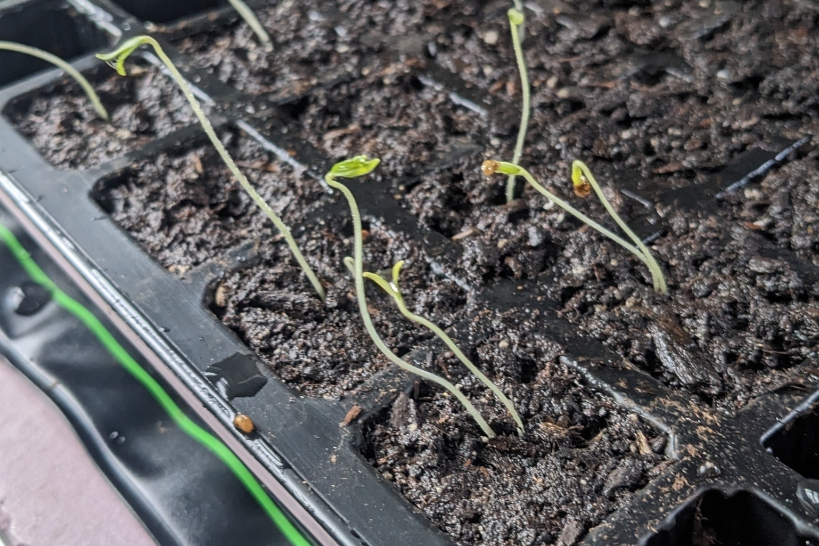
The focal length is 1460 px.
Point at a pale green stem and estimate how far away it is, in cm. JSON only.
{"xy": [216, 144], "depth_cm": 28.6}
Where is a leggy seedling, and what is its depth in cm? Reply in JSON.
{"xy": [357, 269], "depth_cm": 24.7}
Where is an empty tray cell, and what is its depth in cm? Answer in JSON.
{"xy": [28, 32], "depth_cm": 35.9}
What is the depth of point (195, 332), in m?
0.257
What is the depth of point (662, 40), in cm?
33.0
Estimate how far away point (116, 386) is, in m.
0.283
